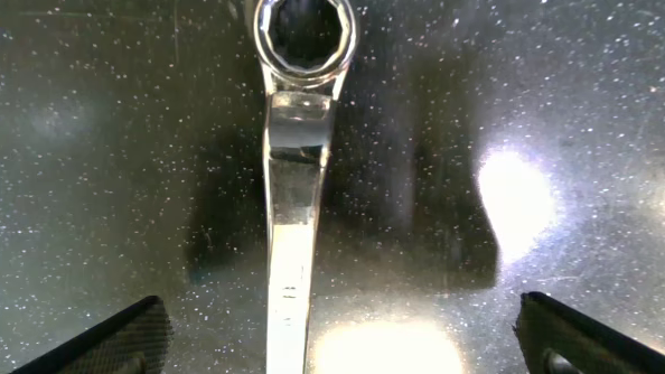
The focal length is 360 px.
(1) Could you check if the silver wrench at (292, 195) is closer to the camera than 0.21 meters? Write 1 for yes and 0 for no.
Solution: 1
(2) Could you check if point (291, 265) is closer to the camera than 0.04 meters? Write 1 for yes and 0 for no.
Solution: 0
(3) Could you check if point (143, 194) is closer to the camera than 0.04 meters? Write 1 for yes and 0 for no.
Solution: 0
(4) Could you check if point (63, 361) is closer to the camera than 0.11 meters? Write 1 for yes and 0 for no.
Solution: 1
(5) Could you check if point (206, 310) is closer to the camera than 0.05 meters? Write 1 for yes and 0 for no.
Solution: 0
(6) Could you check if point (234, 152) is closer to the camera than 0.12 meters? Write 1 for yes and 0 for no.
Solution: 1
